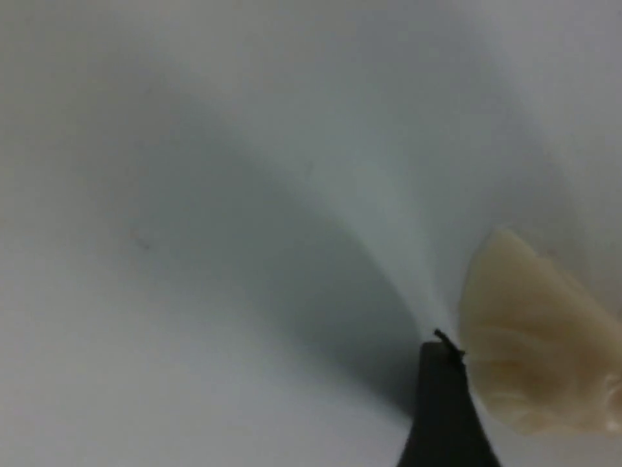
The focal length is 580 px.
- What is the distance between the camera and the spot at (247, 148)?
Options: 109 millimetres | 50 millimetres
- 109 millimetres
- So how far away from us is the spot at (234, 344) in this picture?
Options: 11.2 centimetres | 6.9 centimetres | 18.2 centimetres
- 11.2 centimetres
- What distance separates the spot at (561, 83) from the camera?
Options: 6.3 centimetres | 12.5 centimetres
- 12.5 centimetres
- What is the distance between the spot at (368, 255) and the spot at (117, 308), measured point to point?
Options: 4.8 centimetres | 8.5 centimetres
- 4.8 centimetres
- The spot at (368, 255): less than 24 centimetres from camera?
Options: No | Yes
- Yes
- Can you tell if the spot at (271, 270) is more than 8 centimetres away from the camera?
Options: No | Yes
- Yes
